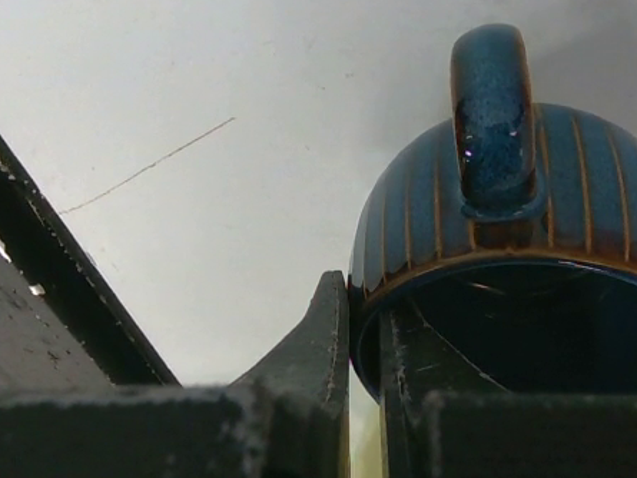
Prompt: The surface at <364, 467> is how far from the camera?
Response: Roughly 257 millimeters.

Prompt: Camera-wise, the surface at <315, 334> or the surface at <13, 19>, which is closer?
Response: That would be the surface at <315, 334>.

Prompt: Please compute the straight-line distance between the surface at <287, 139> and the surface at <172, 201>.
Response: 48 millimeters

